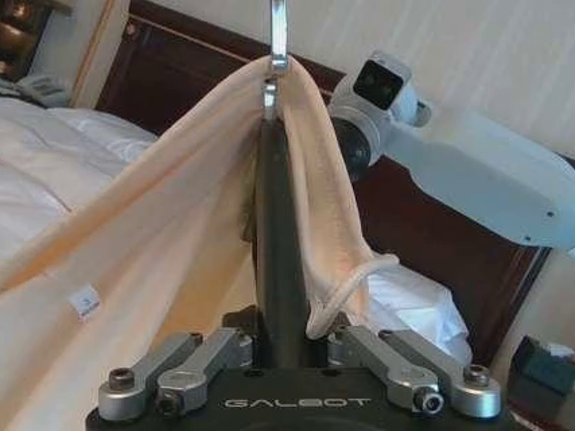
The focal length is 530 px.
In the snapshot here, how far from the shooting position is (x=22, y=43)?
2364 millimetres

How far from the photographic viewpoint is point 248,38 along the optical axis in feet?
6.824

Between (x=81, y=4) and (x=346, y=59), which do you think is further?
(x=81, y=4)

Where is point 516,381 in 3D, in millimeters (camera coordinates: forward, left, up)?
(1453, -604, -440)

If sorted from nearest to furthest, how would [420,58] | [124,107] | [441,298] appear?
[441,298] < [420,58] < [124,107]

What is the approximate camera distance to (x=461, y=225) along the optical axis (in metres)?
1.766

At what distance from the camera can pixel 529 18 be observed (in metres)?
1.731

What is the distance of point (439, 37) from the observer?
6.034 feet

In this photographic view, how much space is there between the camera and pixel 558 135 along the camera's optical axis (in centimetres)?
169.2

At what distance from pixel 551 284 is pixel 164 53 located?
170.8 centimetres

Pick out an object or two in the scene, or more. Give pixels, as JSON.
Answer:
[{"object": "hanger", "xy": [276, 261]}]

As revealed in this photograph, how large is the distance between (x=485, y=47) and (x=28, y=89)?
184.2cm

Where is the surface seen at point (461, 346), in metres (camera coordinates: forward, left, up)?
(1.527, -0.484, -0.367)

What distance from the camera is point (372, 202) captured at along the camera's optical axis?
1875 mm

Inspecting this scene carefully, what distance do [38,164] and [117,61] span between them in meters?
1.324

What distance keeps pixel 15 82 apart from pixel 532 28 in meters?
2.198

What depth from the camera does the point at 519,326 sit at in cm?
171.9

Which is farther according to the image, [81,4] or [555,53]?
[81,4]
